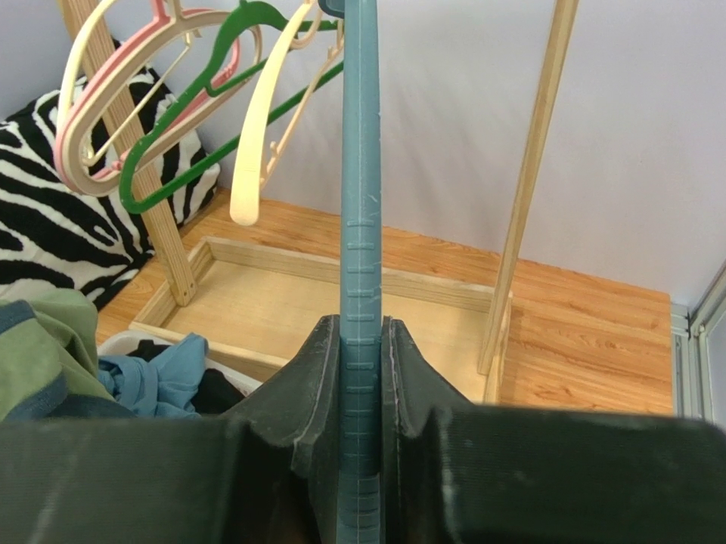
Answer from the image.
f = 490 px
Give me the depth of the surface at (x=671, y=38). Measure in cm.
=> Approx. 59.8 cm
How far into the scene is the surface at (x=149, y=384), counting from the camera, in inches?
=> Approx. 21.9 in
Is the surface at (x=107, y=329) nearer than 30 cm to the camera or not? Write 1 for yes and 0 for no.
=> 0
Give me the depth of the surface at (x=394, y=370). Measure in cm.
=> Approx. 9.9 cm
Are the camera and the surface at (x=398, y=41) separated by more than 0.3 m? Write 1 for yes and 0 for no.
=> 1
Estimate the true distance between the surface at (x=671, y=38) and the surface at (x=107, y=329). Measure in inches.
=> Approx. 36.8 in
